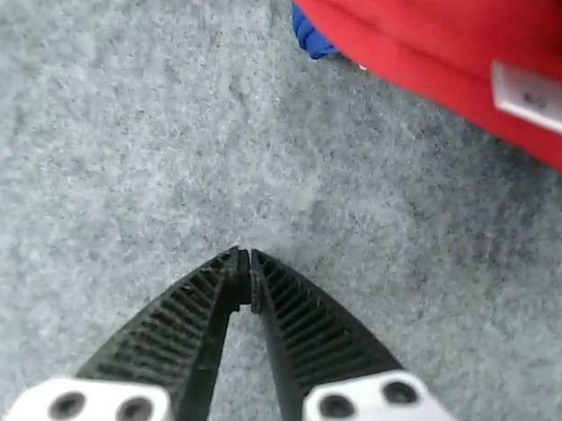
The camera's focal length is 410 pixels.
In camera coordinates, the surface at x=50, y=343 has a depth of 6 inches.
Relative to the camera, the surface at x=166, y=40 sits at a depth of 7 inches.
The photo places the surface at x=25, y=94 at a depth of 7 inches.
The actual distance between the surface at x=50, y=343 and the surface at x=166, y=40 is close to 5 inches.
